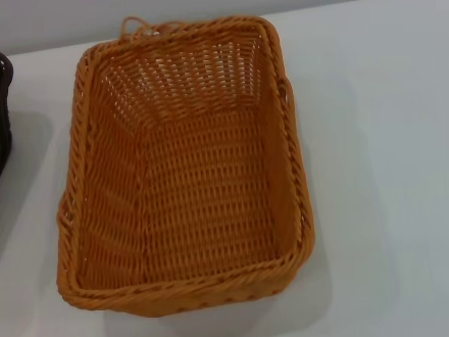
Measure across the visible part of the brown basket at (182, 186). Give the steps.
Actual span ≈ 19.5 cm
Edge pixels: (68, 168), (302, 165)
Span in the image = √((302 - 68)² + (168 - 165)²) = 234 px
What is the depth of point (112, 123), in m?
0.600
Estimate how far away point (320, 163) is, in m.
0.600
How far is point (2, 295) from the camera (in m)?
0.555
